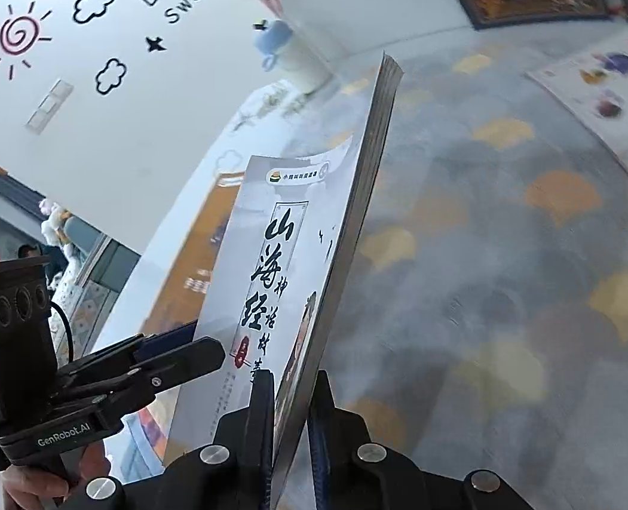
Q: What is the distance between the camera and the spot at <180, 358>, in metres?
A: Roughly 0.177 m.
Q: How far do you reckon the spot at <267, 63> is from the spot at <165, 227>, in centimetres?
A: I get 39.8 cm.
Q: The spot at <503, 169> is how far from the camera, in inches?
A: It's roughly 10.3 in from the lens.
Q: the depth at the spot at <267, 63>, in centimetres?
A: The camera is 54.6 cm from the spot at <267, 63>.
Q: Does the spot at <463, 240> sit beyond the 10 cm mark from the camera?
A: Yes.
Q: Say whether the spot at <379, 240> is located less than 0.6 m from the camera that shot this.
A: Yes.
